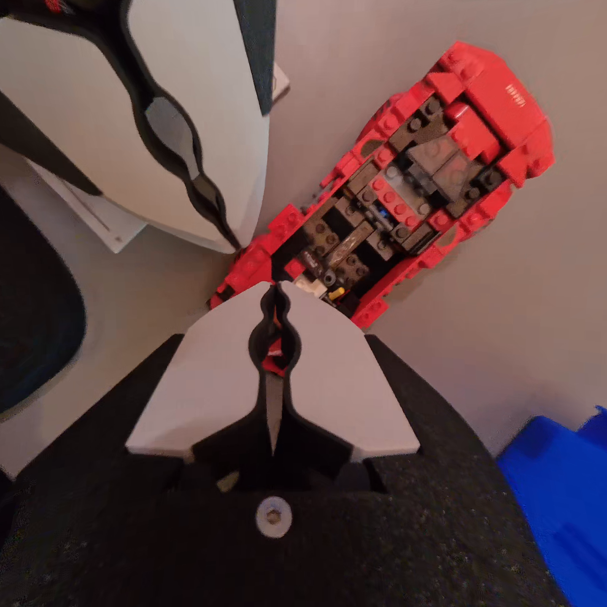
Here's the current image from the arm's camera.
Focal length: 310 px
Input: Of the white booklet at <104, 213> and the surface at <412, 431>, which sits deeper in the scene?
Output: the white booklet at <104, 213>
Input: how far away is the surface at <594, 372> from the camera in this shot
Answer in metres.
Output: 0.192 metres
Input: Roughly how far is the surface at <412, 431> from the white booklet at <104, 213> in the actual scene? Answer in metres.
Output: 0.175 metres
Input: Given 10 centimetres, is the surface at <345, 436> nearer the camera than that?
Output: yep
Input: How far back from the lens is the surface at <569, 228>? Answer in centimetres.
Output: 17.6 centimetres
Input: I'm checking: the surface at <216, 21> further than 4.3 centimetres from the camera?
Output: yep
